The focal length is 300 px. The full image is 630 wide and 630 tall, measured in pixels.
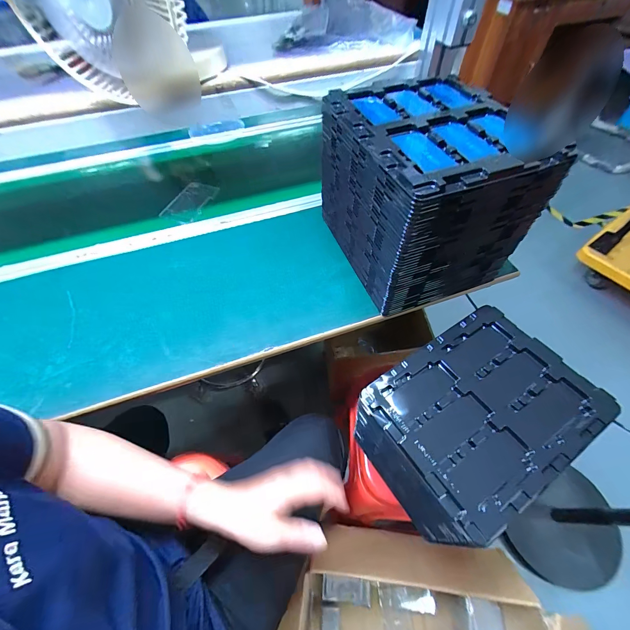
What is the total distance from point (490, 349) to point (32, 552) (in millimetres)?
543

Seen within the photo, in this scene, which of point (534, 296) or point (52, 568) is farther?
point (534, 296)

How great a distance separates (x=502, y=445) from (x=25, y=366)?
689 millimetres

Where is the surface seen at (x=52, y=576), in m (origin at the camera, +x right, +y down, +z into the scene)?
(-0.171, 0.171, 0.198)

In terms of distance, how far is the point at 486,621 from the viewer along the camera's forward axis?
0.734 meters

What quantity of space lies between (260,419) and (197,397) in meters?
0.242

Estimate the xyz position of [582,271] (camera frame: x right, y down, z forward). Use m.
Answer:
(1.251, -0.204, 1.419)

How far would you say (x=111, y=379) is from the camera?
44.5 cm

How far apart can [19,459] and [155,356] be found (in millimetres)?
196

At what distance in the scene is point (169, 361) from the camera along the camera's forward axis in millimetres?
461

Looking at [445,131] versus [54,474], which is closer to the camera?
[54,474]

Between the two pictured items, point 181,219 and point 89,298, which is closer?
point 89,298

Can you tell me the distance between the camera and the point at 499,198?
358 mm

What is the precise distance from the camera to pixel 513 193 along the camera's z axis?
1.174 ft

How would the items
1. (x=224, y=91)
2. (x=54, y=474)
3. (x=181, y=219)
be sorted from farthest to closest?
(x=181, y=219) > (x=224, y=91) > (x=54, y=474)

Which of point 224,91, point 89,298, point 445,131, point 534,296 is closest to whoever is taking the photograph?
point 445,131

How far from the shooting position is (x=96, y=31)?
1.174 feet

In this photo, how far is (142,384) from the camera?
1.433ft

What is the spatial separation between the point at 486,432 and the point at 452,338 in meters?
0.146

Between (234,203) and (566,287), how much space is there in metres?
1.630

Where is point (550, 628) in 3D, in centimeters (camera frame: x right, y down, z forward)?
(44.1, 58.9, 56.9)

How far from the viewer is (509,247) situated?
456 mm

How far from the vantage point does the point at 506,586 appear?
0.623 metres
